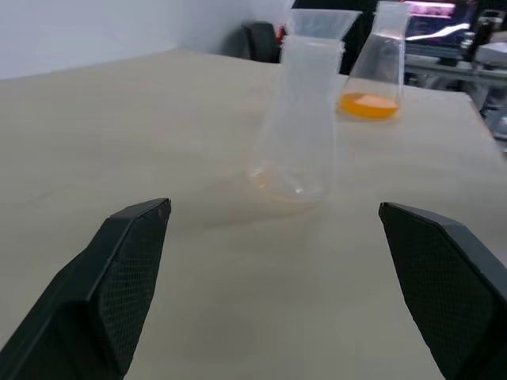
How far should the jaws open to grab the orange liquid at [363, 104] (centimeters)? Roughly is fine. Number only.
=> 3
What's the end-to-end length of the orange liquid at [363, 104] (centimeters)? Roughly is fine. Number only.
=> 8
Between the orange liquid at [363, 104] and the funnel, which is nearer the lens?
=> funnel
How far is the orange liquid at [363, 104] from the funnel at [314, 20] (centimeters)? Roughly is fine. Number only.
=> 29
